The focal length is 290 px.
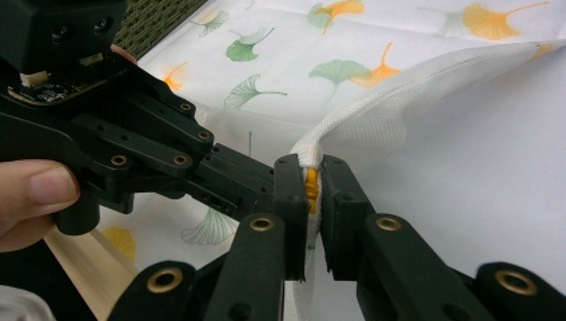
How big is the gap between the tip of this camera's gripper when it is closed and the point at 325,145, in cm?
2.6

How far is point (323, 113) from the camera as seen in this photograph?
0.785ft

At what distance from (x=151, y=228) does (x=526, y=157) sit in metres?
0.257

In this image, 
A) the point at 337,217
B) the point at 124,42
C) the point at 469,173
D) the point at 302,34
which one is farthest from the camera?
the point at 124,42

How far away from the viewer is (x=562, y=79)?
19.3 cm

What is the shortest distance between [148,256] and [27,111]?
132 mm

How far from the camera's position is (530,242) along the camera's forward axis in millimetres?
146

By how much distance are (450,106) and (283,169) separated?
169 mm

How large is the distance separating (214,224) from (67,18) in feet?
0.475

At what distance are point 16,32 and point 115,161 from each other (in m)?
0.055

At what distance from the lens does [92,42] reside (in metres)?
0.127

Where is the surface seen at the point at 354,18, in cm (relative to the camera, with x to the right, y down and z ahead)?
(7.6, -15.0, 30.5)

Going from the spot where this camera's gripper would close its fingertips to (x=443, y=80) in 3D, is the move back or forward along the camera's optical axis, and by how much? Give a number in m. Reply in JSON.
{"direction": "forward", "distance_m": 0.037}

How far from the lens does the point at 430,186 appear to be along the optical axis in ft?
0.581

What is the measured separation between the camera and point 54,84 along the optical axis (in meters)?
0.120

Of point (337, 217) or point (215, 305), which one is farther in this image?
point (337, 217)

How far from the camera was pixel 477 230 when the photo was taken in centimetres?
15.5

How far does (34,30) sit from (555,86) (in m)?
0.284

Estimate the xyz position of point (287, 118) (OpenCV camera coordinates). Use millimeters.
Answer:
(5, -35, 248)

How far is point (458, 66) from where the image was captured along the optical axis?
0.489 ft

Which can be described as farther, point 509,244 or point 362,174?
point 362,174

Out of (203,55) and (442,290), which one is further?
(203,55)

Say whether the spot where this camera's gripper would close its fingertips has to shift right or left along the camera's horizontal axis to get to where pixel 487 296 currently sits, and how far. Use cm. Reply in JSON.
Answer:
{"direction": "right", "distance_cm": 3.0}

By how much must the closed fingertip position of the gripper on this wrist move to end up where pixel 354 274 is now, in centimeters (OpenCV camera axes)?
(1.1, 2.5, -3.4)

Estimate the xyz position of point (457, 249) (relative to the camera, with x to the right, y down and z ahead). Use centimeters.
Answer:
(9.2, 4.7, 15.2)

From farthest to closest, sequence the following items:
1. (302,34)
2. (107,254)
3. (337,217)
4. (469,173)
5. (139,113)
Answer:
(302,34) → (107,254) → (469,173) → (139,113) → (337,217)

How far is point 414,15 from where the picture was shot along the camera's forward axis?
278mm
